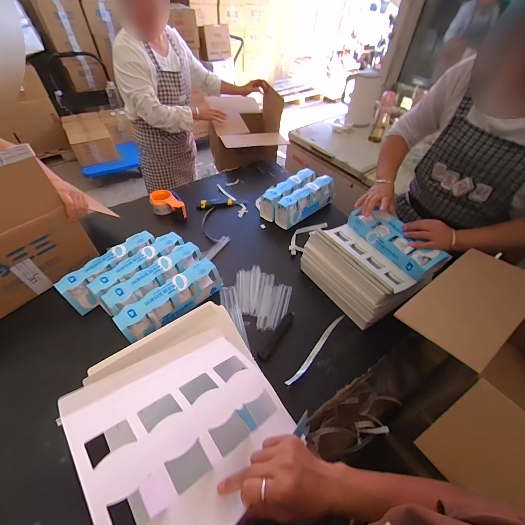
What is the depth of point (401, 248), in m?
0.779
